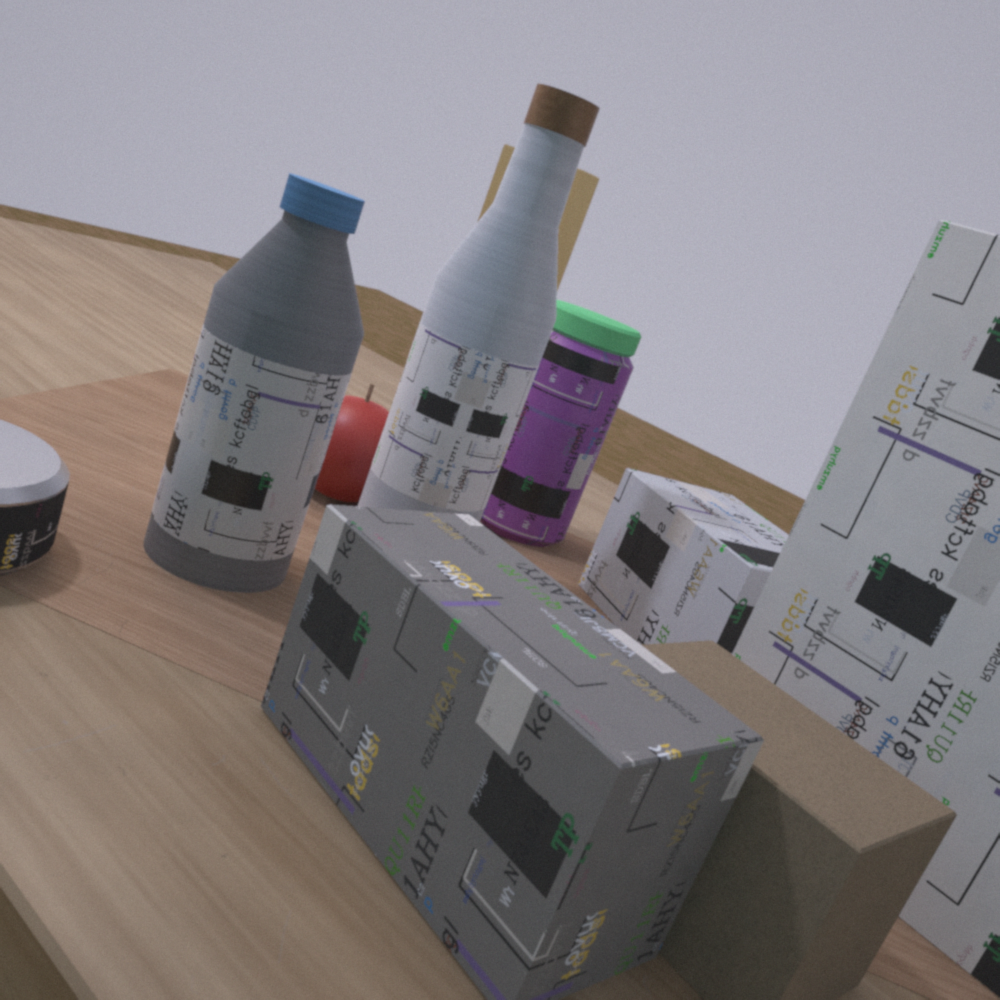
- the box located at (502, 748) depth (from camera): 0.24 metres.
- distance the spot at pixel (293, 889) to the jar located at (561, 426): 0.35 metres.
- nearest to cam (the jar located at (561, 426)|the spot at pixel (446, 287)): The spot at pixel (446, 287).
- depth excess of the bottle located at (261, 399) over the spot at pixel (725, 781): 0.12 metres.
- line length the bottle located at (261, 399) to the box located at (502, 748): 0.18 metres.
